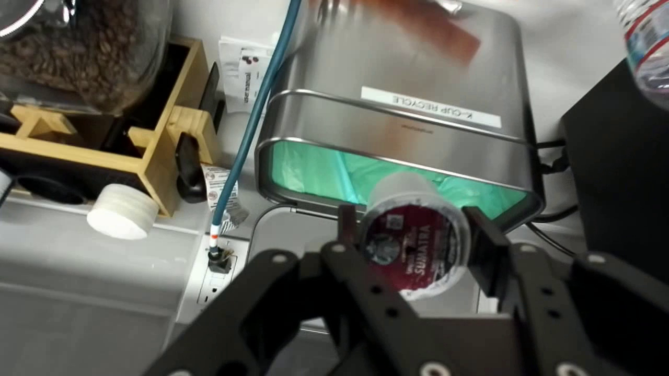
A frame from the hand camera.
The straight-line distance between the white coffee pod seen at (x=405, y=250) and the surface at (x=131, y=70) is three hundred thirty-one millimetres.
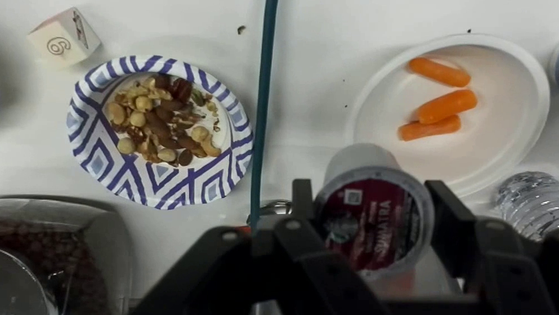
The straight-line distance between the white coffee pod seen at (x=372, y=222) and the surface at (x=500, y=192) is three hundred thirty-one millimetres.
